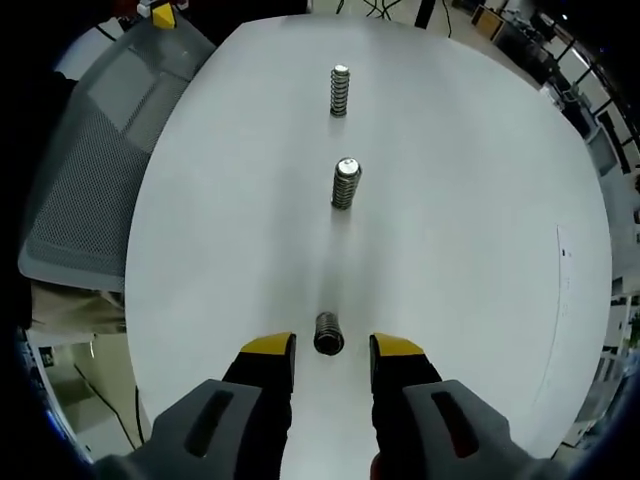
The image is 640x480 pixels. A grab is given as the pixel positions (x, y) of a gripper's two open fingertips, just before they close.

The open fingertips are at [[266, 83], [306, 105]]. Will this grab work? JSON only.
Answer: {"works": false, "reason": "misses"}

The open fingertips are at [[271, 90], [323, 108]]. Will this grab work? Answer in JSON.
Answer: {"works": false, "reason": "misses"}

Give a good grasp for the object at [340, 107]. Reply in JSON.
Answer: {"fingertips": [[325, 100], [351, 87]]}

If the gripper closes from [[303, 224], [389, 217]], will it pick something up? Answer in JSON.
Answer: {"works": false, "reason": "misses"}

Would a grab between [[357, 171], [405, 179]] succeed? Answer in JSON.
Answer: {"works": false, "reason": "finger_hits_object"}

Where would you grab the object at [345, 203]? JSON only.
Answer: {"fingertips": [[318, 184], [370, 195]]}

